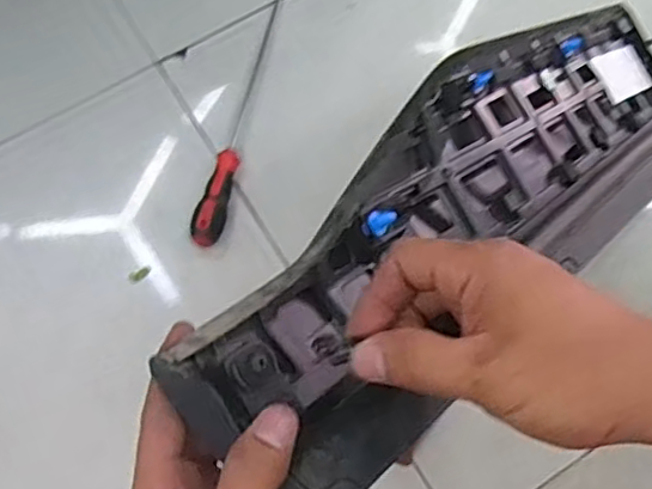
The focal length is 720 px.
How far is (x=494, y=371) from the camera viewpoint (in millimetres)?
256

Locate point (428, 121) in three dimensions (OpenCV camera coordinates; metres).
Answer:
(0.069, -0.083, 0.478)

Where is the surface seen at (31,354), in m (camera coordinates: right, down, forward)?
(-0.297, 0.111, 0.736)

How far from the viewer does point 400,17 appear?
844 millimetres

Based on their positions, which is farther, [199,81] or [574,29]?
[199,81]

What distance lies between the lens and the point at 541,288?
25.9cm

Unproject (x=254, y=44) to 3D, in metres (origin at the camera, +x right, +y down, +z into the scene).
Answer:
(-0.084, -0.234, 0.834)

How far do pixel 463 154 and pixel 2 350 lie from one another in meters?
0.507

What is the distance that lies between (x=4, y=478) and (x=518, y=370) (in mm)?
604

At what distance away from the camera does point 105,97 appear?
84.8 cm

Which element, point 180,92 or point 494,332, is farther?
point 180,92

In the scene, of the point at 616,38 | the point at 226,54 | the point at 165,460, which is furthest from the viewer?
the point at 226,54

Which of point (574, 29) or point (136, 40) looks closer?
point (574, 29)

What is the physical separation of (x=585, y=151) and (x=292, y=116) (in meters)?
0.324

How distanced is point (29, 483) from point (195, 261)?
26.2 centimetres

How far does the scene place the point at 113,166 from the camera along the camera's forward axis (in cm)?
79.4

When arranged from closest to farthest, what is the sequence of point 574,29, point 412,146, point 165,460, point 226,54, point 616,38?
point 165,460 < point 412,146 < point 574,29 < point 616,38 < point 226,54

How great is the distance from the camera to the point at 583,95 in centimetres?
64.9

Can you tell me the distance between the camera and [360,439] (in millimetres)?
308

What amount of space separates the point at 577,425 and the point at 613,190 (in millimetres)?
309

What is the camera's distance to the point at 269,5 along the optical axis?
0.865 metres

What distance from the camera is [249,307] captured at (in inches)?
13.74

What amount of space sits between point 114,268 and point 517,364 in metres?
0.579
